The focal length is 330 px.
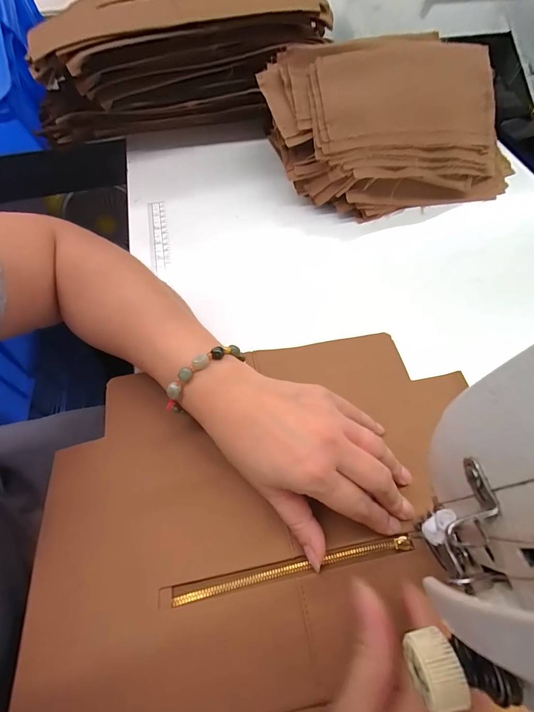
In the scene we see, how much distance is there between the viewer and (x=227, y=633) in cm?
20.5

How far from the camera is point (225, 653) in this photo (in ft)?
0.66

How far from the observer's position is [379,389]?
294 mm

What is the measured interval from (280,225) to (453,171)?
8.50 inches

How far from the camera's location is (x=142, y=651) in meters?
0.20

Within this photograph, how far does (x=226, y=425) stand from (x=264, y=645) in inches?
5.32

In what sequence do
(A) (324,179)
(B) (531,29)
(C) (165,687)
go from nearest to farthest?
(C) (165,687), (A) (324,179), (B) (531,29)

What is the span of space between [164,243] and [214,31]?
0.871ft

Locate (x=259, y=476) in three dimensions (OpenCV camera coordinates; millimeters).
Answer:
(-5, 80, 217)

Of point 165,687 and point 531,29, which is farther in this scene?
point 531,29

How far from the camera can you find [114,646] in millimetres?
200

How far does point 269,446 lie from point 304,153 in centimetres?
34.7

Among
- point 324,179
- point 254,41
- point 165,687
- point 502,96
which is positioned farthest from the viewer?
point 502,96

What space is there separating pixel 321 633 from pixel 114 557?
0.468 ft

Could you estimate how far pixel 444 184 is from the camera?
405 millimetres

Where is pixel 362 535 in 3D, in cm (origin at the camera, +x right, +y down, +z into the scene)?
(6.8, 12.7, 23.3)

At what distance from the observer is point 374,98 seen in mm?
362

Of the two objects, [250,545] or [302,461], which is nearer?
[302,461]

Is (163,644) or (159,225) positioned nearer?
(163,644)

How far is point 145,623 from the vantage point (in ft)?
0.68

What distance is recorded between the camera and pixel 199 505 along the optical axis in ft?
0.79

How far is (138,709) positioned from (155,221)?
0.43m

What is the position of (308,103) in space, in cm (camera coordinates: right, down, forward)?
(4.7, -28.4, 37.1)
